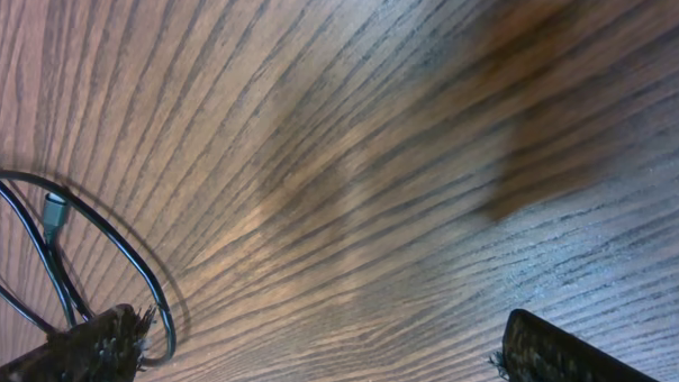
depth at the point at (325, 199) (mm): 134
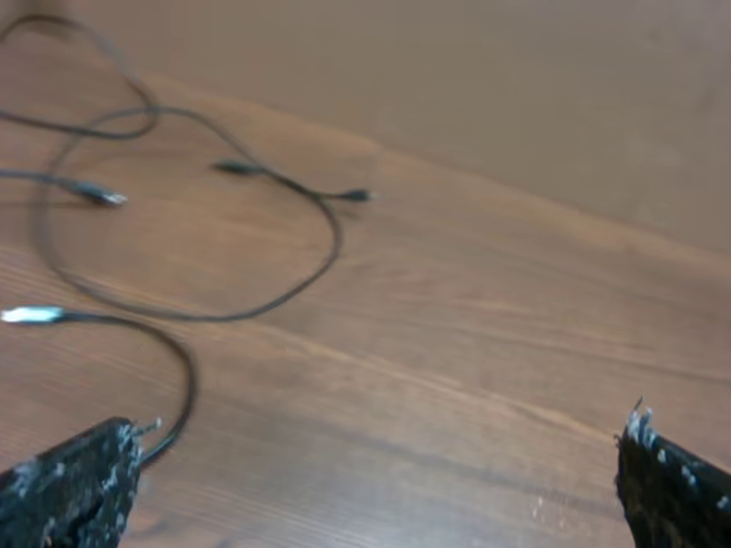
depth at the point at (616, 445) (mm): 405
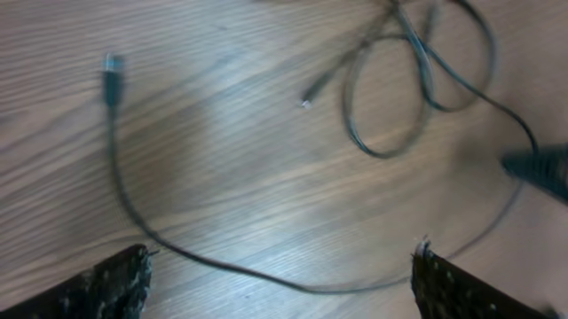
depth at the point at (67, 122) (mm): 231
